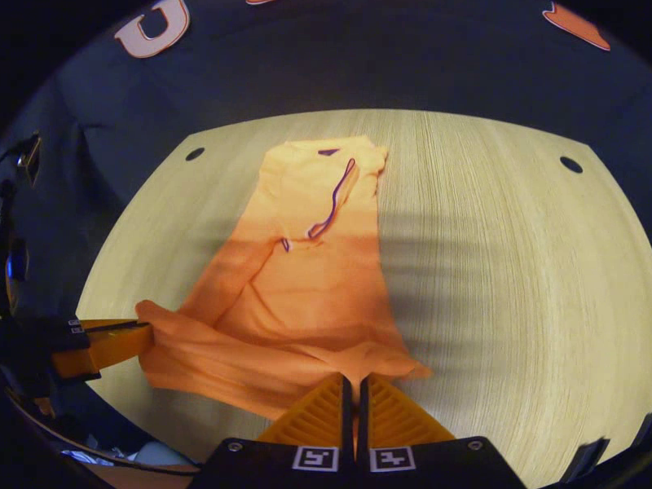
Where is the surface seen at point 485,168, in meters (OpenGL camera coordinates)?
(0.250, 0.147, -0.347)

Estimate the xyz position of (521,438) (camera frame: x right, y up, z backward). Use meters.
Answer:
(0.179, -0.201, -0.122)

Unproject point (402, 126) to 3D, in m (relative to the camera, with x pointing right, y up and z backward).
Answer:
(0.144, 0.270, -0.457)

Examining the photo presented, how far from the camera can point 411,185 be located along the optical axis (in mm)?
341

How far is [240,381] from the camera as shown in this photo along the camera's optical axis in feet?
0.55

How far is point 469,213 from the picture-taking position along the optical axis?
0.29m

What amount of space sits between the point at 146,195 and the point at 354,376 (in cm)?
61.2

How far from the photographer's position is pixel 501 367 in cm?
17.6

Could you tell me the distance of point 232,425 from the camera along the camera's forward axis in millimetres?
188

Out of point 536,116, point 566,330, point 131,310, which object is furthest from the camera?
point 536,116

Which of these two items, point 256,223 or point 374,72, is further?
point 374,72

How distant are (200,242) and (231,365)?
0.23 m

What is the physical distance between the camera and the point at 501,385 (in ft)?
0.54

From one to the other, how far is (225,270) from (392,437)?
0.849ft

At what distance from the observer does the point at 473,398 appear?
0.541ft

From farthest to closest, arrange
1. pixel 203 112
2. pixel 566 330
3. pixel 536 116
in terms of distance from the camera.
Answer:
pixel 203 112 > pixel 536 116 > pixel 566 330

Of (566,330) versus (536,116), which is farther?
(536,116)

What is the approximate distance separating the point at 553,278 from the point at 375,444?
0.29 metres

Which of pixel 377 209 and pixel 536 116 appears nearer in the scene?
pixel 377 209

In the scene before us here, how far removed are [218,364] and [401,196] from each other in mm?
302

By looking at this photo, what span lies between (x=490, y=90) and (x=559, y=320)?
1.709 feet

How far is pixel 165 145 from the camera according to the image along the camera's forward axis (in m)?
0.57

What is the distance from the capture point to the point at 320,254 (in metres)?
0.28
